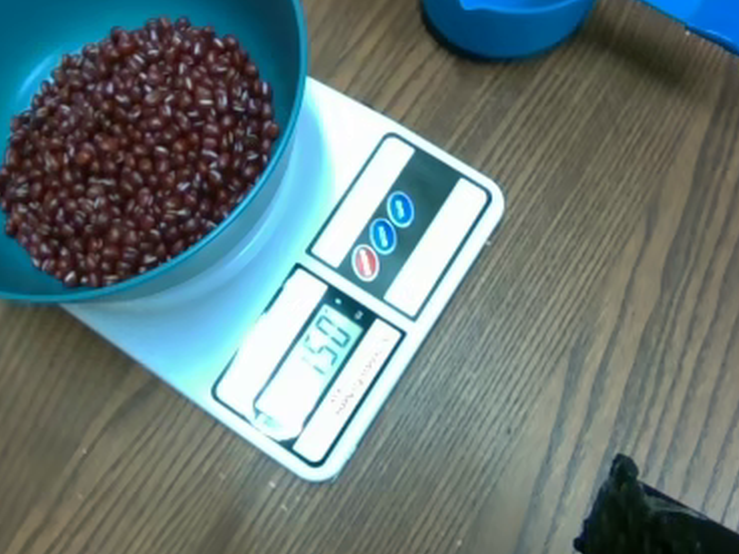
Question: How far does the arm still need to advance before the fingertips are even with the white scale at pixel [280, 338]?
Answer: 16.6 centimetres

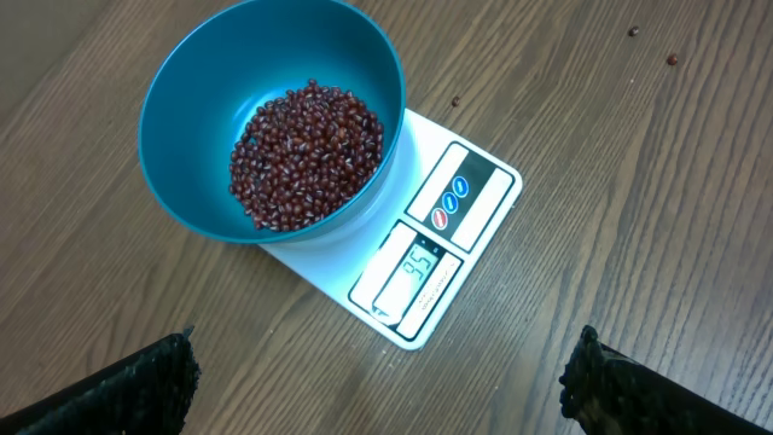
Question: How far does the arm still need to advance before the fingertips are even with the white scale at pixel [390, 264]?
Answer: 16.5 centimetres

